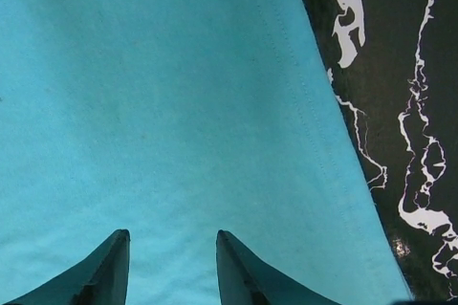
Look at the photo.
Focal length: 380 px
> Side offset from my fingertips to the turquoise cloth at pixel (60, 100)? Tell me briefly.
My estimate is 55 mm to the left.
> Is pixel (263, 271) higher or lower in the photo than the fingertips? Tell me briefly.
Pixel (263, 271) is lower in the photo.
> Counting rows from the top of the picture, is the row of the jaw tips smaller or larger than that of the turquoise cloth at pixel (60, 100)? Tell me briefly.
The row number is larger for the jaw tips.
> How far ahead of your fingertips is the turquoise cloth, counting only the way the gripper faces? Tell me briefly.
Close to 73 mm.
